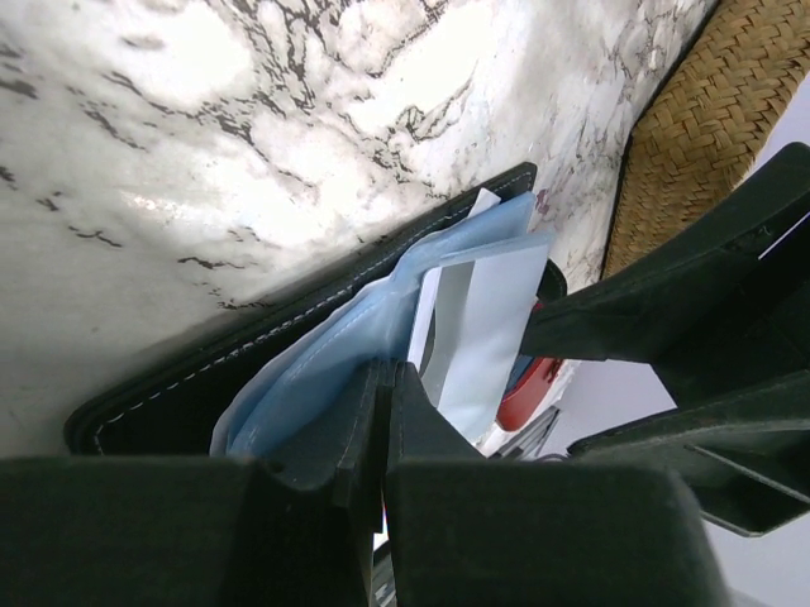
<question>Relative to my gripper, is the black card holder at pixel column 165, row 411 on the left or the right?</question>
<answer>left</answer>
